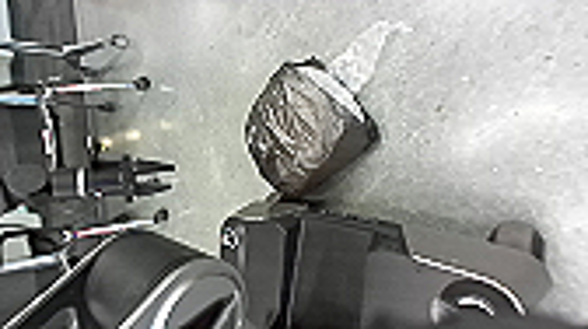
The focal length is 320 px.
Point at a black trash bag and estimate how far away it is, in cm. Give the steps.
Position in the image: (309, 131)
Edge pixels: (263, 91), (337, 165)
Span in the image = √((337 − 263)² + (165 − 91)²) = 105 px
Real span ≈ 25.3 cm
Distance from the camera = focal length × real span ÷ span in the image = 320 × 25.3 ÷ 105 = 77.1 cm
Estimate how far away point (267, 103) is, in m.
0.765
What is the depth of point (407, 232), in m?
0.577
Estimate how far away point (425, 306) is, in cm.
48.2
